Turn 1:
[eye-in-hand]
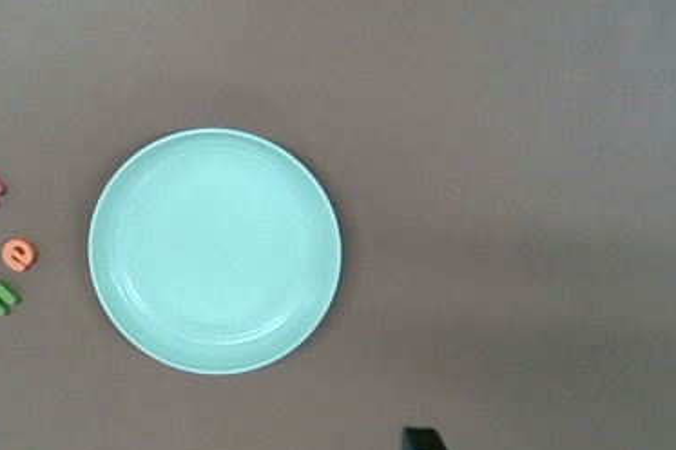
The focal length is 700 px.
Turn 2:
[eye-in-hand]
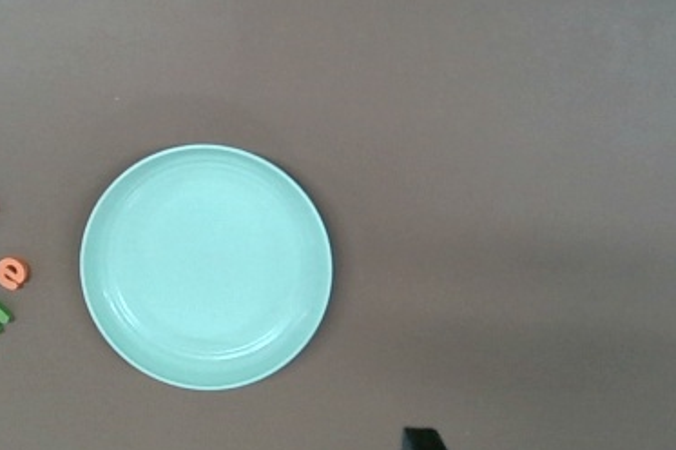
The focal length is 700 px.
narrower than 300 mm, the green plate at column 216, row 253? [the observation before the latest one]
yes
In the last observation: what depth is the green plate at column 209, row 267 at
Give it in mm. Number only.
572
